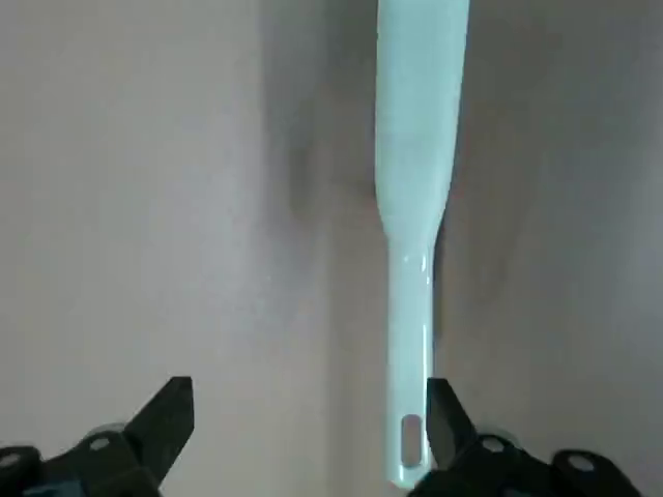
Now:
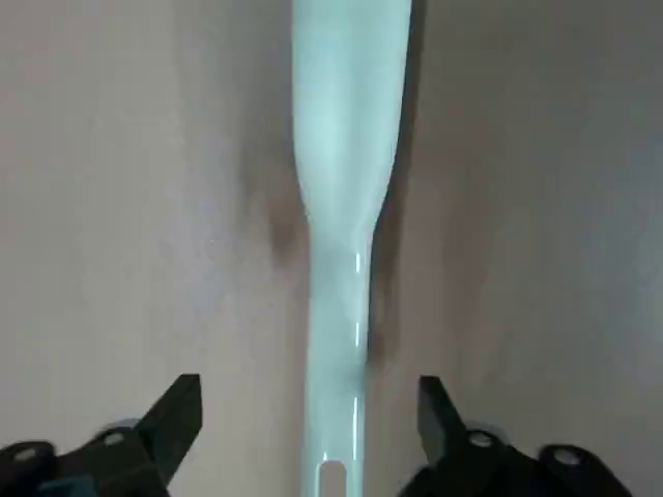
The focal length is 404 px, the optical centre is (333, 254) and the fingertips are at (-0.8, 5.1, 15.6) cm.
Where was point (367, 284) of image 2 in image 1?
[431, 279]
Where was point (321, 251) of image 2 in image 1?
[398, 256]
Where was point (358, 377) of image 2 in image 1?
[426, 352]
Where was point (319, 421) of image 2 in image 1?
[400, 383]
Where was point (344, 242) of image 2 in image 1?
[414, 247]
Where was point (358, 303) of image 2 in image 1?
[425, 295]
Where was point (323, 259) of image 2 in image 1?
[399, 262]
